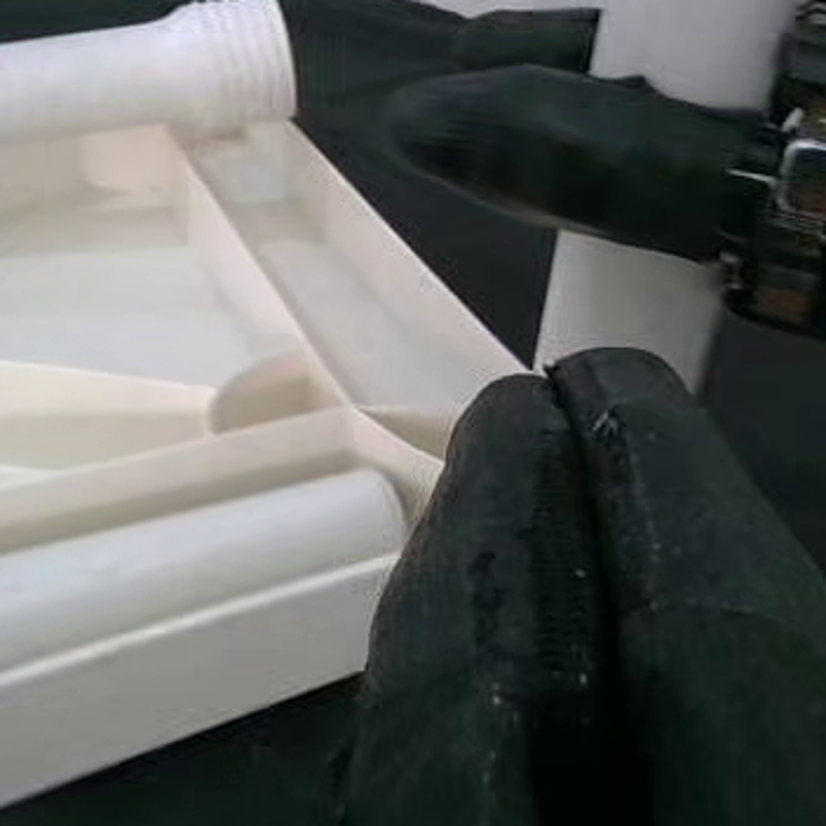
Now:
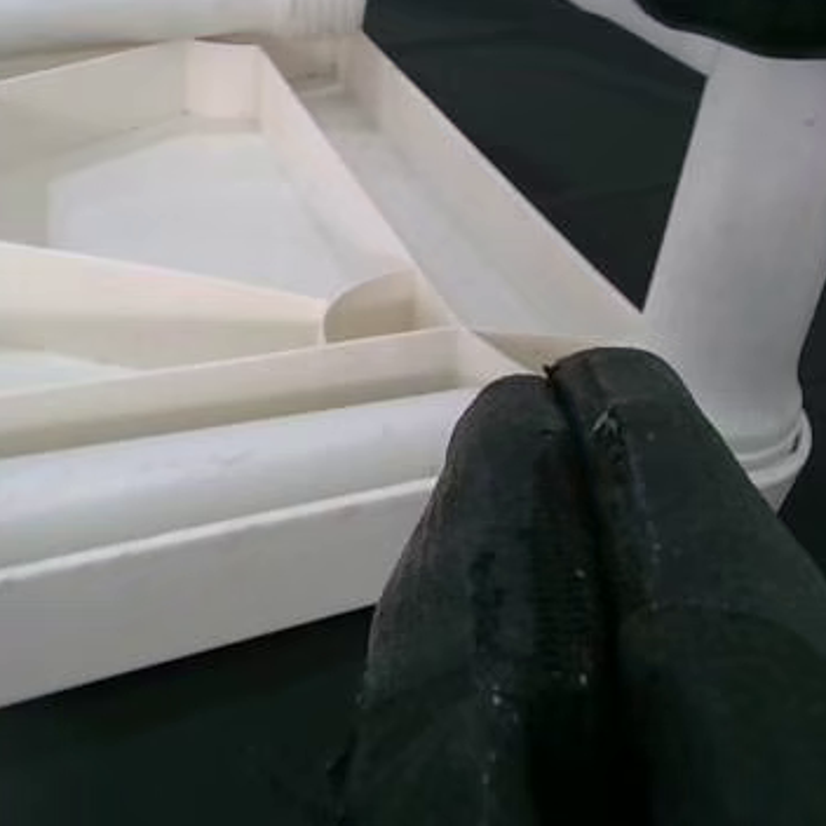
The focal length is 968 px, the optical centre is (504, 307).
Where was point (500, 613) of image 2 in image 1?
on the gripper
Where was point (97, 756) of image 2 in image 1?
out of view
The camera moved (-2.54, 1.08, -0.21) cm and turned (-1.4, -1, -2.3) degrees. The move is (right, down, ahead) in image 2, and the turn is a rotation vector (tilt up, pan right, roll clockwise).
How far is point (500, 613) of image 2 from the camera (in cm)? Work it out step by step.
In image 1: it moves with the camera, so can't triangulate
Estimated depth ≈ 6.2 cm
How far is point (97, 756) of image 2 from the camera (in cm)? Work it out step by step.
In image 1: out of view, so can't triangulate
Estimated depth ≈ 18.0 cm
